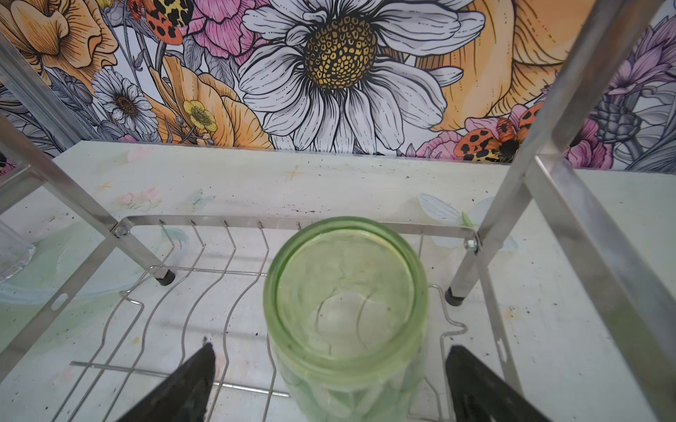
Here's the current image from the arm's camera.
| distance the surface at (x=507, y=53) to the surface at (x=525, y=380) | 32 cm |
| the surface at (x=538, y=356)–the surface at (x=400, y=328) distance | 20 cm |
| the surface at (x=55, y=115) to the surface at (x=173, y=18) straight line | 40 cm |
